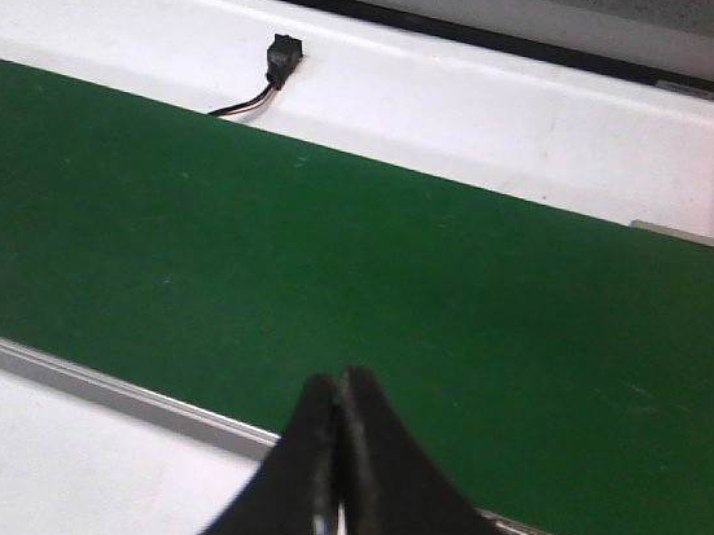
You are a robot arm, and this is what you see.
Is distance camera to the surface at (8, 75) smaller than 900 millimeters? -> Yep
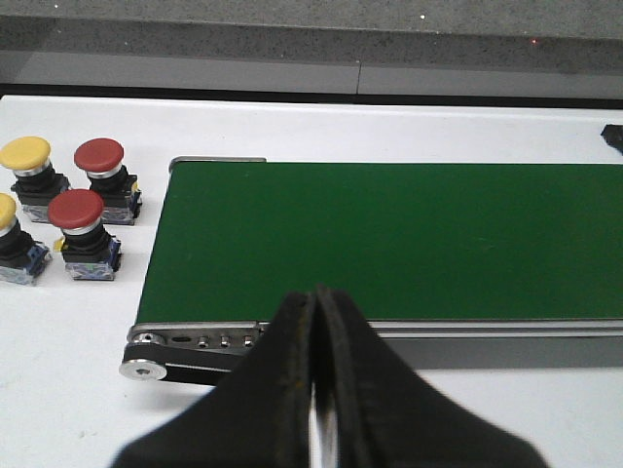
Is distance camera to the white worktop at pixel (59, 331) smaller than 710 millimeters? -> Yep
